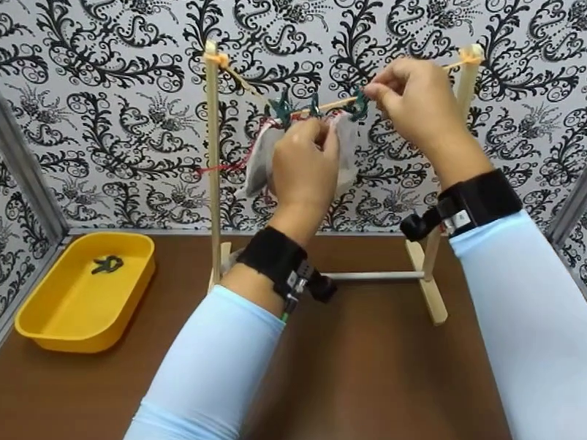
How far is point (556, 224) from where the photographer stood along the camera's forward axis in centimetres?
89.7

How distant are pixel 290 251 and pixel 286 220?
43 mm

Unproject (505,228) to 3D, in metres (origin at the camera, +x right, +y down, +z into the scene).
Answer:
(0.215, 0.009, 0.373)

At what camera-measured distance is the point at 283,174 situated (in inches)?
19.01

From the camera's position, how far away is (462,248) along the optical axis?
398mm

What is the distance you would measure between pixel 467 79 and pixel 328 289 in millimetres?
350

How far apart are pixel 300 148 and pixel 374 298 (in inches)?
15.89

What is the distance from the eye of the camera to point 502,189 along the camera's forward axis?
1.293 feet

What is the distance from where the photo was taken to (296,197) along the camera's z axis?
467 mm

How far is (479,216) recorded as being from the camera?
1.261 feet

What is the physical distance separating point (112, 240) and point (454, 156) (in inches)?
27.76

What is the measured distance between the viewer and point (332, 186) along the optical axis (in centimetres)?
48.9

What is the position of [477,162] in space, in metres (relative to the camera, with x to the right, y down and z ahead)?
(0.203, -0.063, 0.408)

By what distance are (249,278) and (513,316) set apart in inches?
10.63

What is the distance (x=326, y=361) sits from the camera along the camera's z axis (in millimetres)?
647

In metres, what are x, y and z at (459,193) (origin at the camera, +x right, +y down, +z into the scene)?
(0.178, -0.028, 0.398)

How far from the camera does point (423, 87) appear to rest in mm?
435
